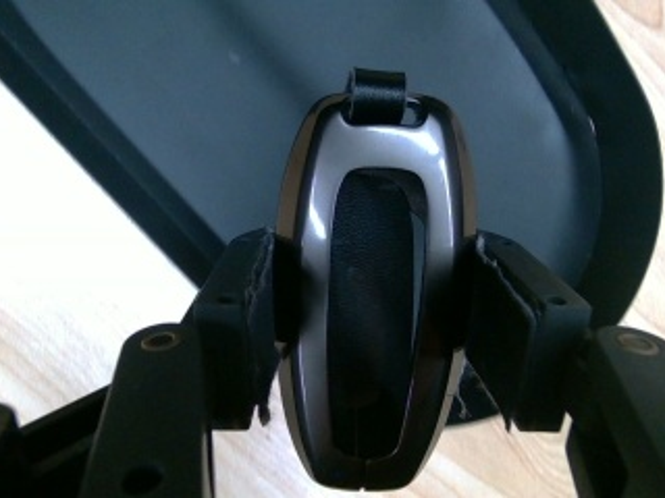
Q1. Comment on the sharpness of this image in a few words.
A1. Slightly soft and a bit grainy.

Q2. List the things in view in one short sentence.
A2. In view are a silver-and-black key fob, black gripper fingers, a dark tray and a light wood-grain surface.

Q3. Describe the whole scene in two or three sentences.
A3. A black gripper holds a glossy, oval, silver-and-black object with a small black strap loop at one end, which looks like a key fob case. Behind it is a dark tray with raised edges. The tray rests on a pale surface with a wood grain.

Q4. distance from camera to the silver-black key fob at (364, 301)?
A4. 8.3 cm

